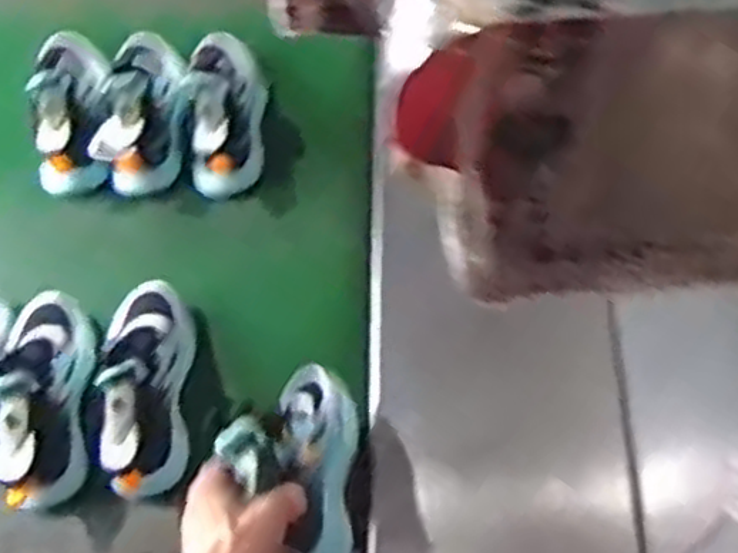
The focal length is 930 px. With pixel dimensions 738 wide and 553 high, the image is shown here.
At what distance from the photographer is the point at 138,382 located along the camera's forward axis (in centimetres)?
88.3

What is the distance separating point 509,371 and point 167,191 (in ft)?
1.460

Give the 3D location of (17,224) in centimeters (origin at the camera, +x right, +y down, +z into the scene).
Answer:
(-39.8, -6.1, 110.4)

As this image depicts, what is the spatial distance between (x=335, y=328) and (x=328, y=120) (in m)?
0.258

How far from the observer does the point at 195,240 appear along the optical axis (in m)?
1.065

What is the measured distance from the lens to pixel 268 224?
1051 mm

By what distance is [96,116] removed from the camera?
102.2 centimetres

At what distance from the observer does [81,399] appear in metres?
0.948

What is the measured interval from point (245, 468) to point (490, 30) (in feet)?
1.699

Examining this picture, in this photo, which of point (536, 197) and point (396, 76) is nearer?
point (396, 76)

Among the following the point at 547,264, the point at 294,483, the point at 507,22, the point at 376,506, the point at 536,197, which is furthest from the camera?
the point at 376,506

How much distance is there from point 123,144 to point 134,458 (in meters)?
0.351

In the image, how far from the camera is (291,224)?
104.0 cm

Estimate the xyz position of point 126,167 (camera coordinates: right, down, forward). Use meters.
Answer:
(-0.263, -0.120, 1.042)

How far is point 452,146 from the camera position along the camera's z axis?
1.183 ft

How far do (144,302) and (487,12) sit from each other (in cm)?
72.8

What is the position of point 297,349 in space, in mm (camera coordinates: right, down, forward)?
(-74, 76, 997)

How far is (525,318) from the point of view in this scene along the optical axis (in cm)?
94.9

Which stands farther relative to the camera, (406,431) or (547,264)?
(406,431)

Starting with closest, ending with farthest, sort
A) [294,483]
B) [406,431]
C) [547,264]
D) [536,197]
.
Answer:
[536,197]
[547,264]
[294,483]
[406,431]

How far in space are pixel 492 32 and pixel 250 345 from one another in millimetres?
738

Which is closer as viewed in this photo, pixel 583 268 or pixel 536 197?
pixel 536 197

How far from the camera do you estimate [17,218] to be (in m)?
1.107
